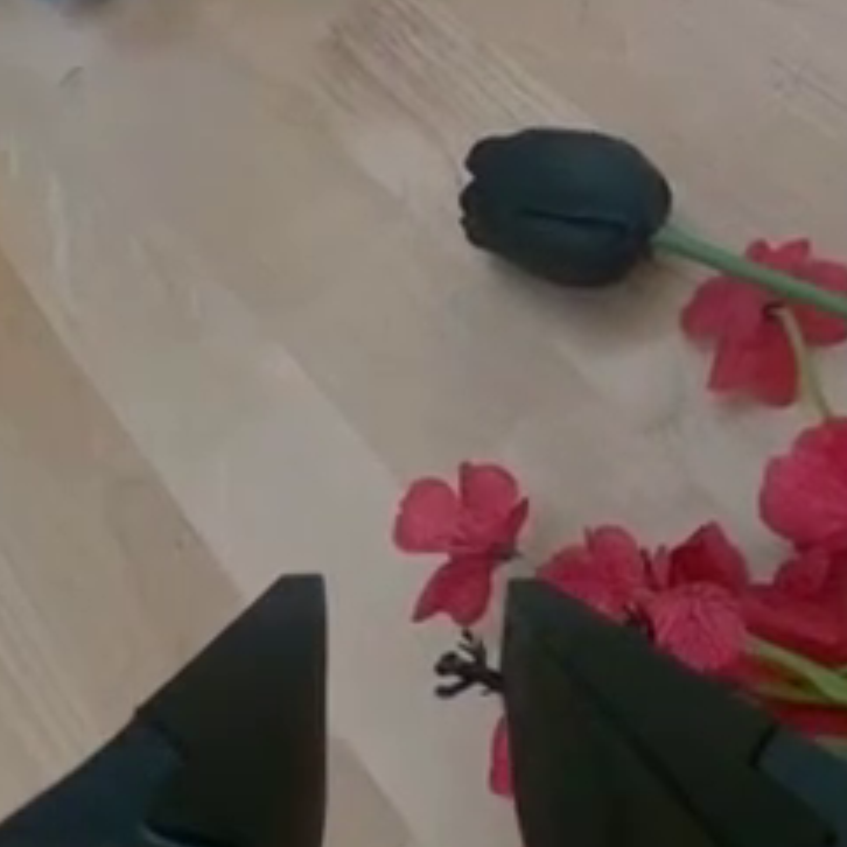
The dark bud at (565, 201) is approximately 0.045 metres in width.
